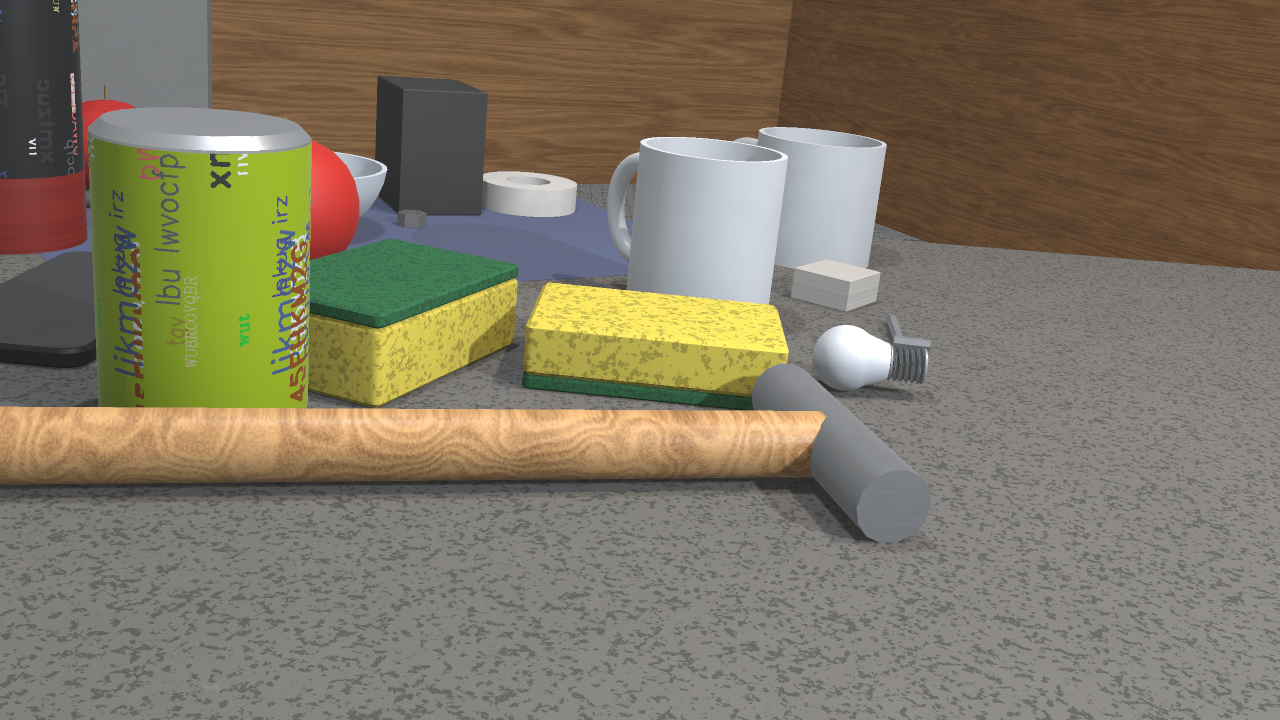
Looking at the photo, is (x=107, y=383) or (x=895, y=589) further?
(x=107, y=383)

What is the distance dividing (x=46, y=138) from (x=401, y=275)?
24.7 cm

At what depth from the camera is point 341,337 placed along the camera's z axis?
489 mm

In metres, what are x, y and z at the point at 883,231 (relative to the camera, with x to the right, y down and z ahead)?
(0.824, -0.435, 4.219)

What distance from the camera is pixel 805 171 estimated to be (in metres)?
0.778

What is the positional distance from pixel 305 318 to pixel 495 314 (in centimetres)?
12.0

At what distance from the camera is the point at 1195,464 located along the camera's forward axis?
1.709 feet

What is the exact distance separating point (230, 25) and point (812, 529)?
3809mm

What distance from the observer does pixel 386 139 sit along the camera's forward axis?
2.814 ft

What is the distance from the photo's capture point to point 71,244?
678 mm

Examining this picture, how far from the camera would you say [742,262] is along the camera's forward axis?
622 millimetres

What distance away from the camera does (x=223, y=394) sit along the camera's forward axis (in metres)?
0.433

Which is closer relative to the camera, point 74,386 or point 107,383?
point 107,383

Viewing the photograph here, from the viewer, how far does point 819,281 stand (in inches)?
27.96

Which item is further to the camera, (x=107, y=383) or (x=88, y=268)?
(x=88, y=268)

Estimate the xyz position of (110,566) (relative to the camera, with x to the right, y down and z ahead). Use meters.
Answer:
(-0.151, 0.059, 0.355)

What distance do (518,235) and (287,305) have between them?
0.378 meters
